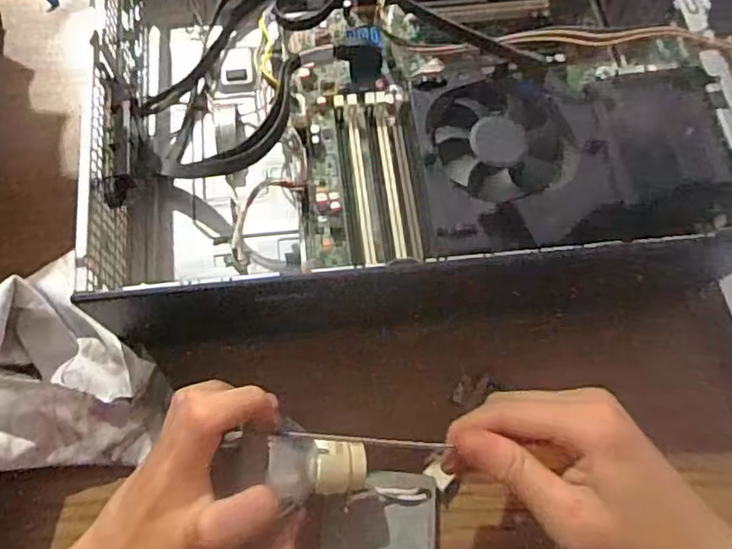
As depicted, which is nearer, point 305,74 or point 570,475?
point 570,475

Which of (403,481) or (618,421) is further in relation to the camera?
(403,481)

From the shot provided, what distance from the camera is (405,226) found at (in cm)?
41.0

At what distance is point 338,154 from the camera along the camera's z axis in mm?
427

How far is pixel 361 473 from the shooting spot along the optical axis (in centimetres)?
33.3

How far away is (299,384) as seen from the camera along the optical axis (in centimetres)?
39.1

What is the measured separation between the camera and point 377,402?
394 mm

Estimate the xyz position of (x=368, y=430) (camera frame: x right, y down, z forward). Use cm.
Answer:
(0.0, 9.7, 39.2)

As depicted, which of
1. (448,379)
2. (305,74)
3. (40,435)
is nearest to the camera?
(40,435)

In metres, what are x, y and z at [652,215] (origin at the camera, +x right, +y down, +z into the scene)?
(0.154, -0.033, 0.354)

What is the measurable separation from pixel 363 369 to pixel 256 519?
15.6cm

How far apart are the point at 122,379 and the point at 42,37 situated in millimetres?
297

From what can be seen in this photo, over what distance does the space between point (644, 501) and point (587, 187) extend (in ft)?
0.548

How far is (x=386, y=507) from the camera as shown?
1.202 ft

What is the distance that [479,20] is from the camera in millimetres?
462

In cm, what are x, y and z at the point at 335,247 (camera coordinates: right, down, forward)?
(-2.2, -1.8, 40.6)

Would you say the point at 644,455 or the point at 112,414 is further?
the point at 112,414

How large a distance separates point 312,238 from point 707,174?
0.743 ft

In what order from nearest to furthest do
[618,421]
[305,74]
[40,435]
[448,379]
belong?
[618,421] < [40,435] < [448,379] < [305,74]

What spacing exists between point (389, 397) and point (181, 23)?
1.067 feet

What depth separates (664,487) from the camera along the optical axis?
0.296m

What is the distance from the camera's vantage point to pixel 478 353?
15.40 inches

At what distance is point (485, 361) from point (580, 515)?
115 mm
